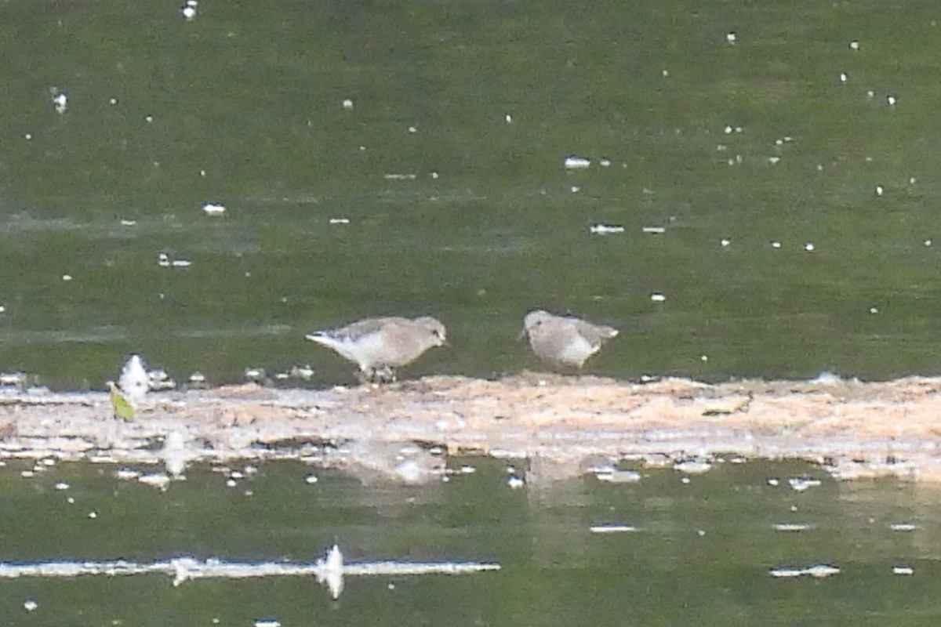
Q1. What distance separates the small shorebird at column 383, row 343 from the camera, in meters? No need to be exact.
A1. 2.45

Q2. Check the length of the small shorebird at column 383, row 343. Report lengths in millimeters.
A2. 135

